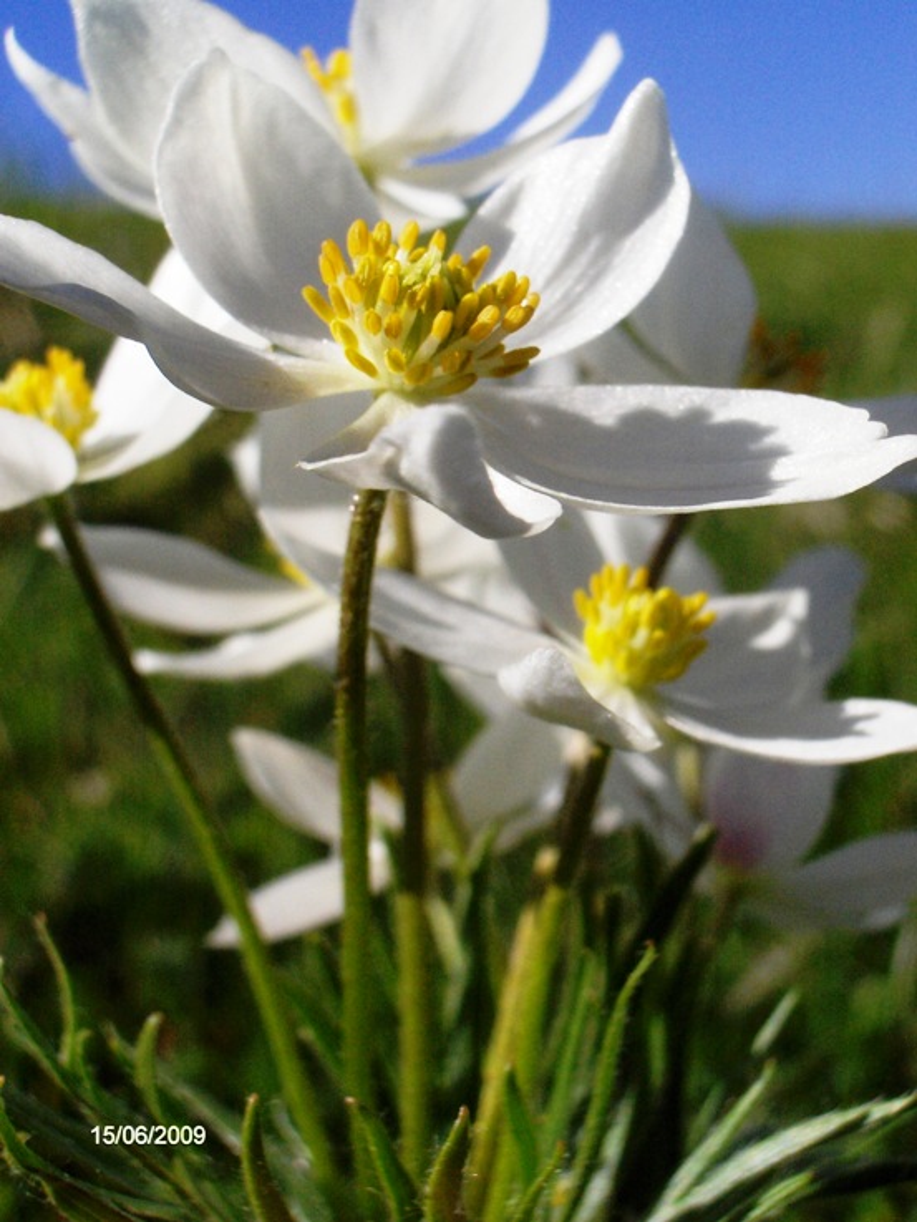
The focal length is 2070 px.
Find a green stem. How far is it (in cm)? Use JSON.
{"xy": [415, 886], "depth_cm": 13.5}
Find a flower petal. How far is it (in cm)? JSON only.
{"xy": [256, 194], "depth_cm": 12.8}
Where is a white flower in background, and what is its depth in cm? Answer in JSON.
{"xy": [282, 594], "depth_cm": 16.5}
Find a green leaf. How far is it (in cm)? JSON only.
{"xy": [606, 1083], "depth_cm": 12.7}
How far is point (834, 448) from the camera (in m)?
0.119
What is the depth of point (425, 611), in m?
0.132
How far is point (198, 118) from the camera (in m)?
0.124
